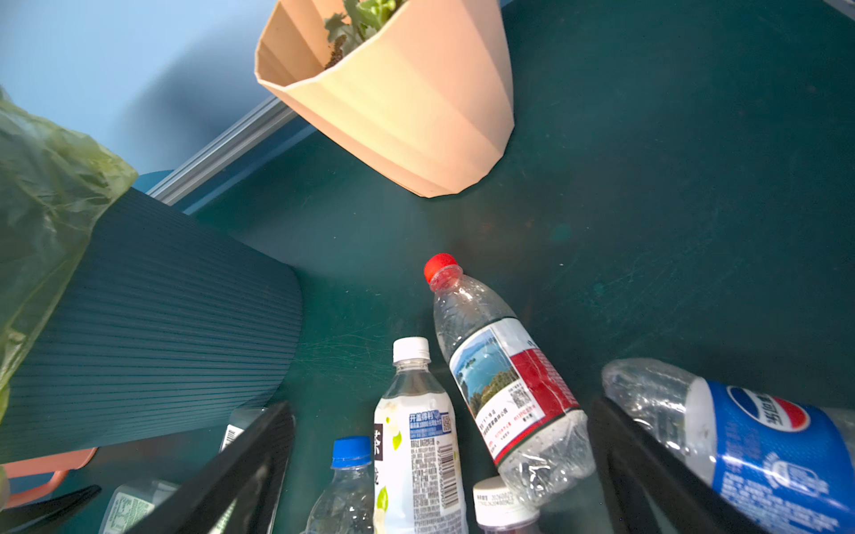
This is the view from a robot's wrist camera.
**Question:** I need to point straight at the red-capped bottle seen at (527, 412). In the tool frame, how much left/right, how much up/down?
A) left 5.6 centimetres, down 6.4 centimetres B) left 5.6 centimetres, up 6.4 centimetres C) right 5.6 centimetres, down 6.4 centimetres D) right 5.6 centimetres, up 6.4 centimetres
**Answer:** C

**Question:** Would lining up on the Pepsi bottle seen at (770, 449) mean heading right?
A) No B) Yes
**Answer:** B

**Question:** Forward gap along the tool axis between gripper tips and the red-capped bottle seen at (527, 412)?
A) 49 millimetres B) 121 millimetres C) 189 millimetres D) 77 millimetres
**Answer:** A

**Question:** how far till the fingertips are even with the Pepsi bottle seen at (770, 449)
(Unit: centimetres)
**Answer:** 1.5 centimetres

